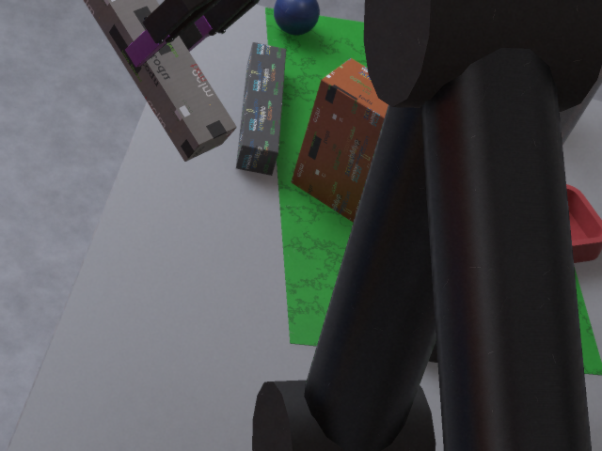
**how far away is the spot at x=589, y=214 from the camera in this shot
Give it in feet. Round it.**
Approx. 5 feet.

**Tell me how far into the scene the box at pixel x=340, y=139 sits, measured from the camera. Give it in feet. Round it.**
Approx. 5 feet.

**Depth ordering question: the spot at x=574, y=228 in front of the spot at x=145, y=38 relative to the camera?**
No.

